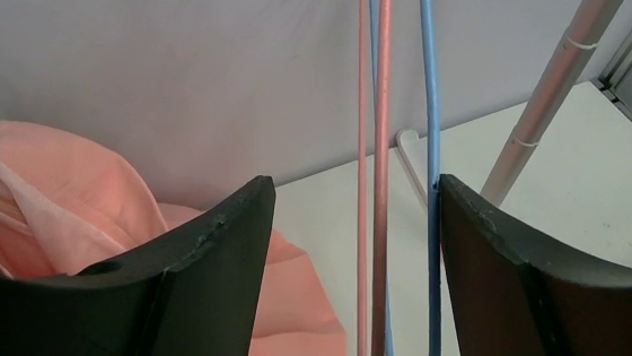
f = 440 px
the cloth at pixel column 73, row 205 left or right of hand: left
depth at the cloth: 11 in
